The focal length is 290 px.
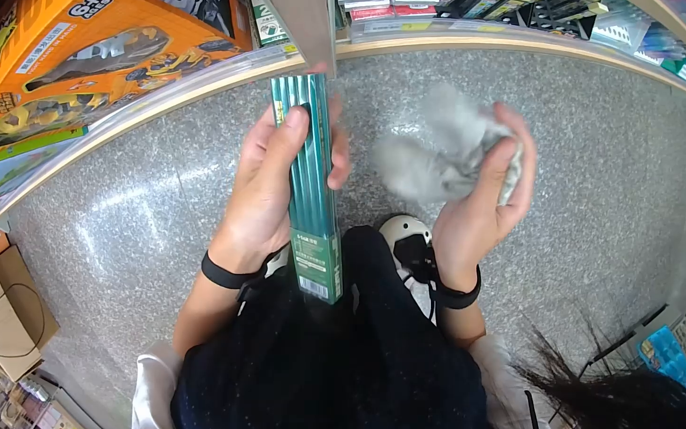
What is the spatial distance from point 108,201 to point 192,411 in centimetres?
56.4

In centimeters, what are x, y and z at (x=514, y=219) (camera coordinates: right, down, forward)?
(12.4, 0.2, 18.2)

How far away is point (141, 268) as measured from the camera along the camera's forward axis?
54.7 cm

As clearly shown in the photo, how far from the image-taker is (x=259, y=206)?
18.7 centimetres

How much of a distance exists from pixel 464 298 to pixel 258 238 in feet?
0.625

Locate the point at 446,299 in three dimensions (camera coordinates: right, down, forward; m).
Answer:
(0.099, 0.079, 0.254)

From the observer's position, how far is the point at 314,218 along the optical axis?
201 mm

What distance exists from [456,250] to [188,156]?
466 mm

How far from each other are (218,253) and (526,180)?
0.791 ft

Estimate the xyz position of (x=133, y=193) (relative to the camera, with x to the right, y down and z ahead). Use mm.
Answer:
(-432, -50, 485)

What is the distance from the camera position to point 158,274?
21.68 inches

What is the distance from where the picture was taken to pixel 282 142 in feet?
0.534

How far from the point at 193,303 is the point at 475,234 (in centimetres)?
25.9

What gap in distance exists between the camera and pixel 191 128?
44.4 centimetres

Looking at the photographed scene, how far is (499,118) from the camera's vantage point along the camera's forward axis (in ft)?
0.508

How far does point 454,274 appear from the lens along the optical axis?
0.222 meters

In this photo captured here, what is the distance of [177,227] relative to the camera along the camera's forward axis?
514mm
